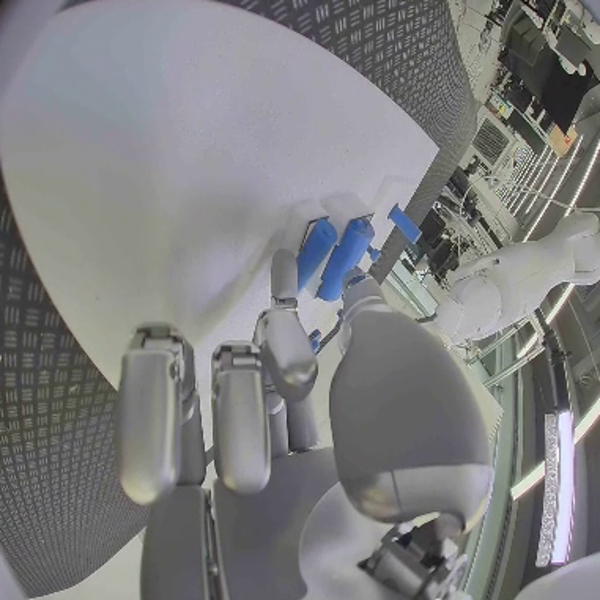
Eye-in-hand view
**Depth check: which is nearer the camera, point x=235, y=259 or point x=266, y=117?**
point x=266, y=117

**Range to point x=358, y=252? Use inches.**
5.7 in

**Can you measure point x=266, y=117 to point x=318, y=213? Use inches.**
2.3 in

